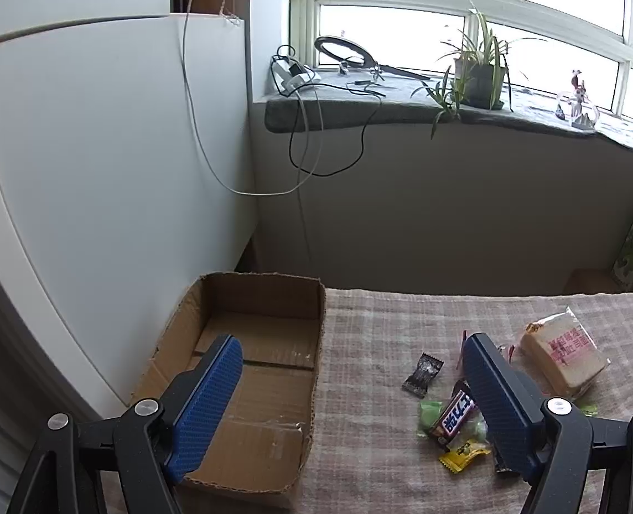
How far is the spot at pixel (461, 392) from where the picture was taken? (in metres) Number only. 0.319
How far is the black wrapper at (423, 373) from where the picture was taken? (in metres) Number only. 0.356
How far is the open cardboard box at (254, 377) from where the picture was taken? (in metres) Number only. 0.366
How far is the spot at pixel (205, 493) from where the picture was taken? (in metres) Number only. 0.254
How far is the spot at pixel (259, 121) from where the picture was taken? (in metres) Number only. 0.727
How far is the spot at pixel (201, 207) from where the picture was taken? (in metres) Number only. 0.559
